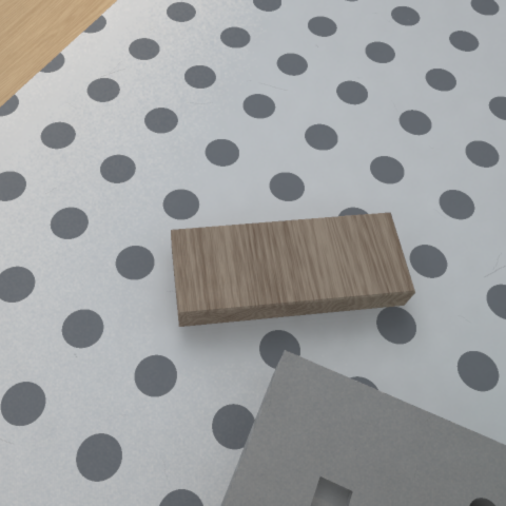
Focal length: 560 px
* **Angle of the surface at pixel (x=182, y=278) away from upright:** 89°
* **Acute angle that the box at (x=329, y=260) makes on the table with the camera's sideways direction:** 9°
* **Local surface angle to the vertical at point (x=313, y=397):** 90°
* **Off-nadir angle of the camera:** 29°
